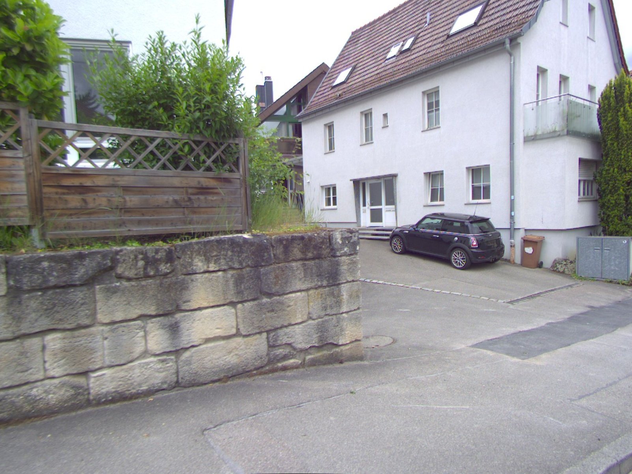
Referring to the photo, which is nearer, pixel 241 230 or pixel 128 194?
pixel 128 194

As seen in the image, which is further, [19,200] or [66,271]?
[19,200]

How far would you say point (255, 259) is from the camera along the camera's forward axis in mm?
3485

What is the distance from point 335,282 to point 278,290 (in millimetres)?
678

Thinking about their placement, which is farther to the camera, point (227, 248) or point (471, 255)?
point (471, 255)

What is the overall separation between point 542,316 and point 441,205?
7.59 metres

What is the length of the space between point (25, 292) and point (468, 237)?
35.2ft

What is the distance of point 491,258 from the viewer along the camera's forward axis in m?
12.3

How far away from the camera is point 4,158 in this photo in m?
2.80

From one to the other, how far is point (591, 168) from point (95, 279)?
592 inches

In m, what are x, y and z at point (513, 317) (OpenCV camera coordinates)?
(3.40, 1.33, 6.84)

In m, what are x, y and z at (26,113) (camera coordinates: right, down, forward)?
(-2.43, -0.99, 3.16)

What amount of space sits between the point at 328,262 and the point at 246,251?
3.09 feet

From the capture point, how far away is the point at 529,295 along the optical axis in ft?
28.1

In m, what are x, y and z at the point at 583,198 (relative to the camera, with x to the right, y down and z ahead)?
(8.24, -1.13, 12.38)

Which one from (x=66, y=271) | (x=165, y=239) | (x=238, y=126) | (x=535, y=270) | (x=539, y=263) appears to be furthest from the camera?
(x=539, y=263)

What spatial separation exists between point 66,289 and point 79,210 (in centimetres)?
79

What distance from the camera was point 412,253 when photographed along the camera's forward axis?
12.9m

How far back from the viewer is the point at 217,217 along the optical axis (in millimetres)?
3728

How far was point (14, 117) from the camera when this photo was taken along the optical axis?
281 cm

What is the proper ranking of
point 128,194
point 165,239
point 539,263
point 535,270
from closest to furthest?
point 128,194 < point 165,239 < point 535,270 < point 539,263

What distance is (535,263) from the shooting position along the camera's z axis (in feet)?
38.9

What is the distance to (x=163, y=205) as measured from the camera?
3482 mm
